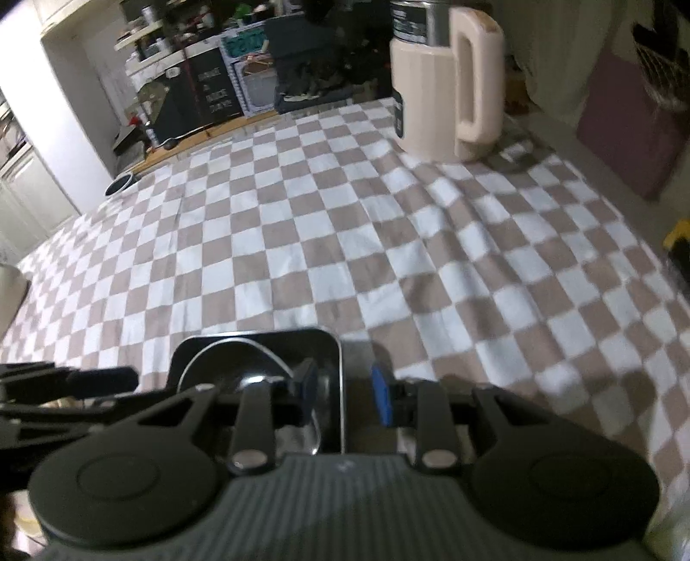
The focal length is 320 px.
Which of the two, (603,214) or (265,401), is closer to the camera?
(265,401)

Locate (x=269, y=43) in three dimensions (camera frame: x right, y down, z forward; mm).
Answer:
(-410, -1346, 1306)

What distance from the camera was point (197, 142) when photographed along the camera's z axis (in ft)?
5.679

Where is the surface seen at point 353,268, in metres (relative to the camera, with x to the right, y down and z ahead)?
(0.008, -0.023, 0.298)

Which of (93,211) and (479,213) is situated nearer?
(479,213)

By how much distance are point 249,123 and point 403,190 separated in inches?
71.82

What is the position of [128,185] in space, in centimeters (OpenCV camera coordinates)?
(-134.8, -66.9, 157.7)

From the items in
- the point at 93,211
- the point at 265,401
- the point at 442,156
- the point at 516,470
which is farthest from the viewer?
the point at 93,211

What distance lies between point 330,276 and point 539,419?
0.246 m

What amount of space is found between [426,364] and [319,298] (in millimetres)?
110

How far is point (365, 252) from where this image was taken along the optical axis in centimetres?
30.5

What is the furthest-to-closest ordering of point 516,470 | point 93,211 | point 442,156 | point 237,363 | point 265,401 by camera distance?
point 93,211, point 442,156, point 237,363, point 265,401, point 516,470

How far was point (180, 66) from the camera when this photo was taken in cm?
136.5

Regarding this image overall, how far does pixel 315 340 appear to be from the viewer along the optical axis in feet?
0.663

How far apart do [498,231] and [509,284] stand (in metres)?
0.067

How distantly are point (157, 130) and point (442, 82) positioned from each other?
6.868 ft

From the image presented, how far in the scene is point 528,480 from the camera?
0.146ft

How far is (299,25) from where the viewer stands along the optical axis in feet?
4.095

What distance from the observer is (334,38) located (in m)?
1.344

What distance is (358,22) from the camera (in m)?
1.297

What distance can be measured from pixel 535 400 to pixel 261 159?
0.454 meters

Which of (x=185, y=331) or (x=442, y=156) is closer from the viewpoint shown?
(x=185, y=331)

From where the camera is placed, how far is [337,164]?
1.307 ft
